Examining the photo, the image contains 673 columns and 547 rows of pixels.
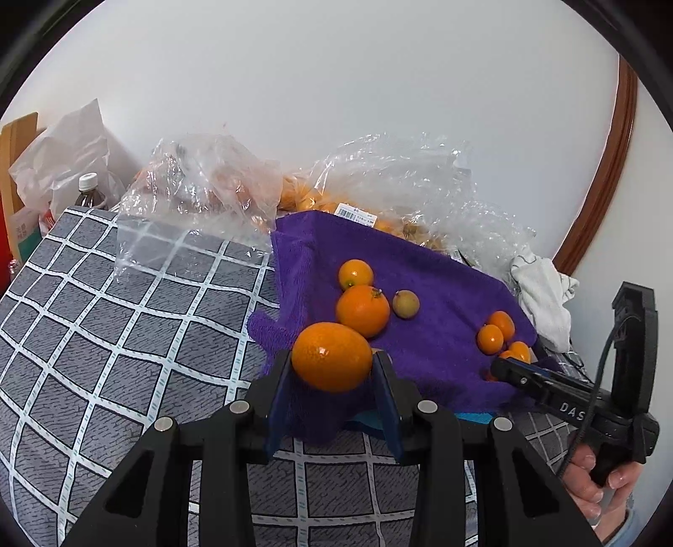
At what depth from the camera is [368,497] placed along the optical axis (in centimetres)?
11.1

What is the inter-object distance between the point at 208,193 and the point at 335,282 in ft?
0.533

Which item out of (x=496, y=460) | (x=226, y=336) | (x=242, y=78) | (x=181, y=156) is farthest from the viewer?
(x=242, y=78)

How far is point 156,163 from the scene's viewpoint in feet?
0.679

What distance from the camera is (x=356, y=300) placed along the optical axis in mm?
191

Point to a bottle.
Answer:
(88,189)

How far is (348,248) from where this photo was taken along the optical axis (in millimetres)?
293

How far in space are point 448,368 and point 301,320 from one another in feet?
0.480

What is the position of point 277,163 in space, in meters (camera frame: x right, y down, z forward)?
(-0.081, -0.190, 0.343)

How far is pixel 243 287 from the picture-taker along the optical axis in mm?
201

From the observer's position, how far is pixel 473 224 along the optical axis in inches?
16.08

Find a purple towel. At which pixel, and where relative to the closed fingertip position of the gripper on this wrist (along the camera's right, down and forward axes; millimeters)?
(438, 295), offset (134, -31, 177)

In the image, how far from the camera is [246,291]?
0.652 ft

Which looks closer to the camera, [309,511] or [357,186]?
[309,511]

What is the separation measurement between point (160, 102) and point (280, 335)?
1.558 ft

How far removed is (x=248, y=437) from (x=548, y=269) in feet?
1.763

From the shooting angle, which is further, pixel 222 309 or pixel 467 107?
pixel 467 107

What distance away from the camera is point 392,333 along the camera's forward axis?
22.4cm

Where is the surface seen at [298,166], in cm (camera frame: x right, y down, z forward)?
(-5.4, -20.4, 38.4)
